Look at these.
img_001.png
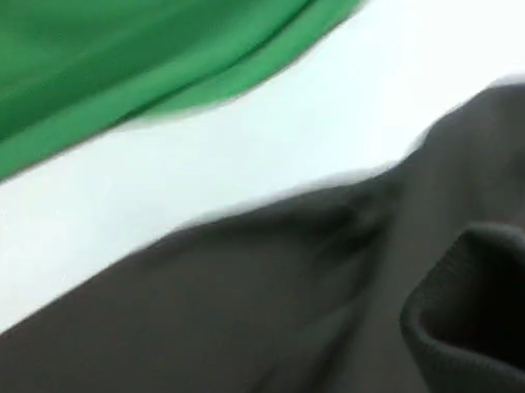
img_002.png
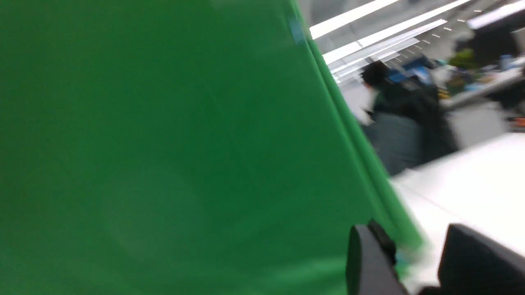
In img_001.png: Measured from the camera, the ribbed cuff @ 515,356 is 5.6 in away.
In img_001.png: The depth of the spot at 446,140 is 19.0 in.
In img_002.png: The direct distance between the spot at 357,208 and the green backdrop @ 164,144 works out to 15.0 in.
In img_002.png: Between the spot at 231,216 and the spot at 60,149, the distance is 14.4 in.
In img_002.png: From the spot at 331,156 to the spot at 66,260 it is 22.5 in.
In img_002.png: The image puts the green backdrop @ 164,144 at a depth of 28.1 in.
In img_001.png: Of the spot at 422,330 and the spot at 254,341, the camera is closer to the spot at 422,330.
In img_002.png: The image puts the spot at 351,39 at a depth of 271.3 in.
